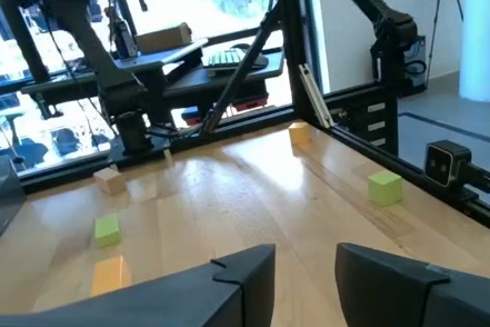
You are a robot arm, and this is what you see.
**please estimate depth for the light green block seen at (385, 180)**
Somewhere near 0.433 m.

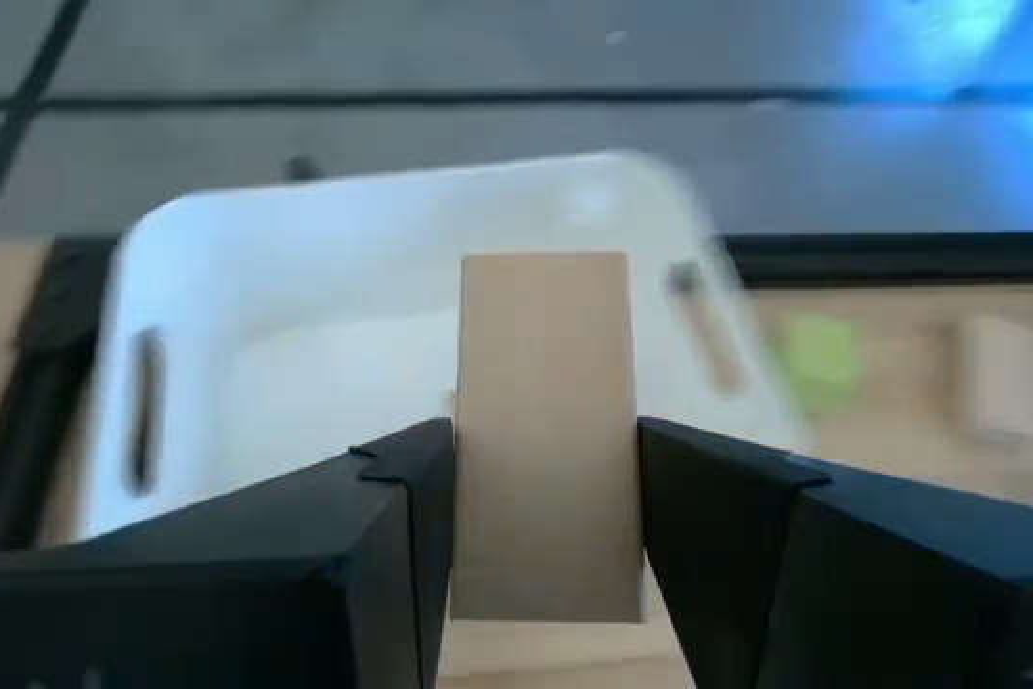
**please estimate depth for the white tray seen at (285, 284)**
Somewhere near 0.253 m.

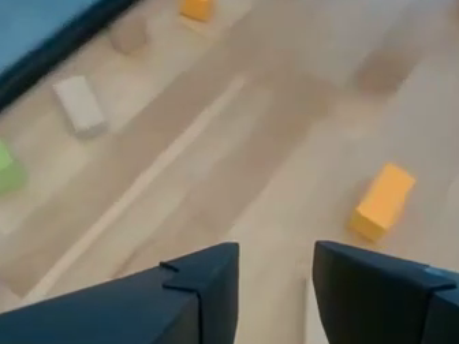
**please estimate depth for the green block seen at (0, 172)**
Somewhere near 0.362 m.

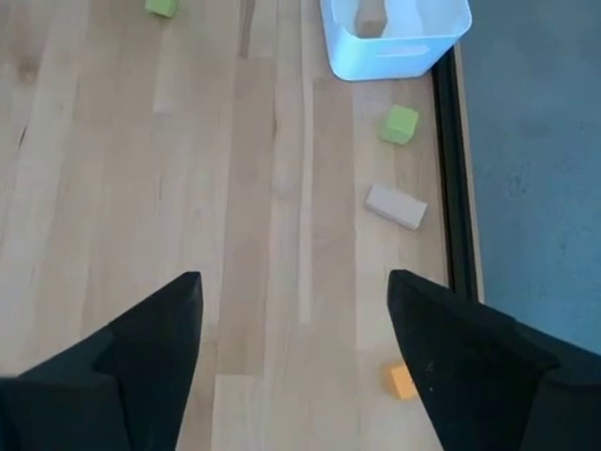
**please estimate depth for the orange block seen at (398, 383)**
Somewhere near 0.388 m.

